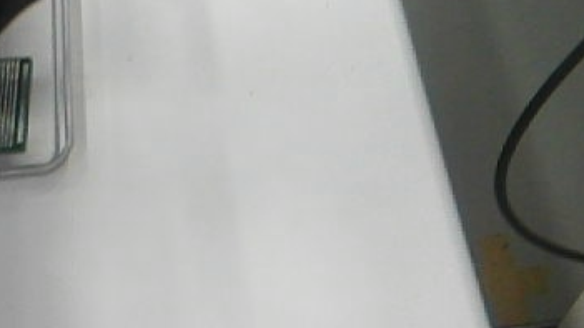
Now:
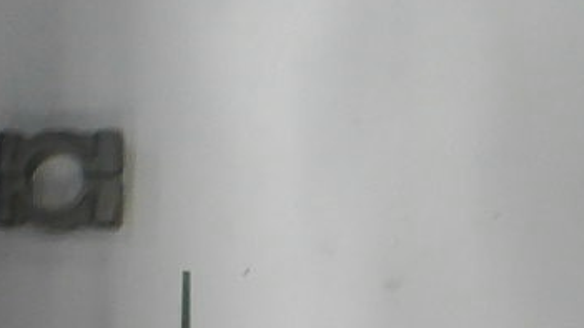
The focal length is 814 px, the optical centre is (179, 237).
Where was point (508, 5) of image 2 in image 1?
[347, 280]
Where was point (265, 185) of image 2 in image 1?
out of view
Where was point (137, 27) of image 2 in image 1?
[21, 323]
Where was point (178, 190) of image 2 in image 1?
out of view
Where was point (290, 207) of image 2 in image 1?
out of view
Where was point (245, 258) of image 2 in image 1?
out of view
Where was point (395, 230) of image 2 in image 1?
out of view
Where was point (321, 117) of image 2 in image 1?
out of view
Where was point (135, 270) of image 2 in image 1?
out of view
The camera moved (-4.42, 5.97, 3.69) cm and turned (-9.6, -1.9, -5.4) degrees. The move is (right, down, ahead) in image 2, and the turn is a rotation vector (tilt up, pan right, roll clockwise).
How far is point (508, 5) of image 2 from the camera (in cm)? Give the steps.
In image 1: (347, 280)
Lens distortion: small
Without the rotation = (347, 280) rotated by (9.6, 1.9, 5.4) degrees = (378, 160)
Parallax in y = 160 - 5 = 155 px
Pixels from centre = 160 - 237 = -77 px
Depth = (focal length * move down - pixels from centre * move ahead) / parallax = (814 * 5.97 - (-77) * 3.69) / 155 = (4859.58 - (-284.13)) / 155 = 5143.71 / 155 = 33.2 cm
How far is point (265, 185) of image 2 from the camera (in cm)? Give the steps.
In image 1: out of view, so can't triangulate
Estimated depth ~ 32.8 cm
